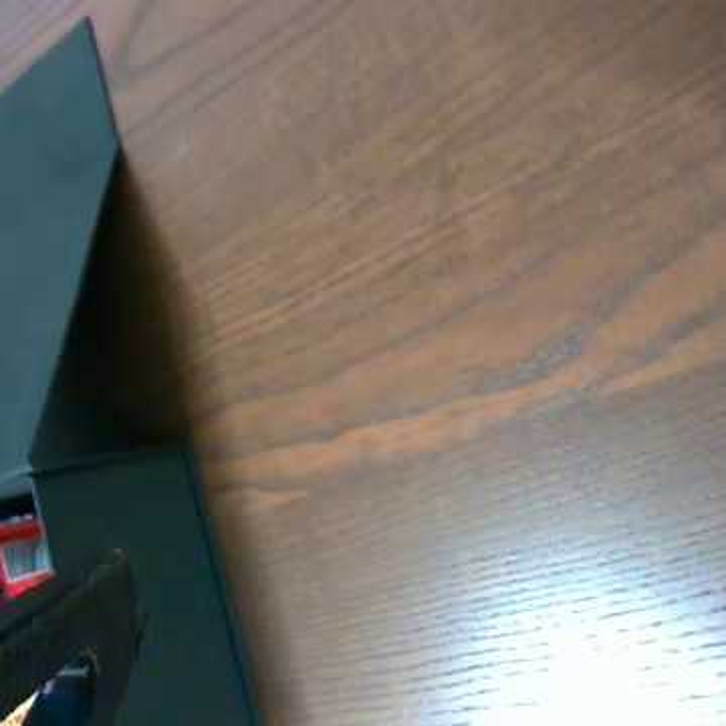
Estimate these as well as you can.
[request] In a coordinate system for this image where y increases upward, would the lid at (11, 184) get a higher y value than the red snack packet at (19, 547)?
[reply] Yes.
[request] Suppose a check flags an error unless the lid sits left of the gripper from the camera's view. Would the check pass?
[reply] Yes.
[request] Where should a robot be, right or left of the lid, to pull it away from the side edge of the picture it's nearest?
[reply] Right.
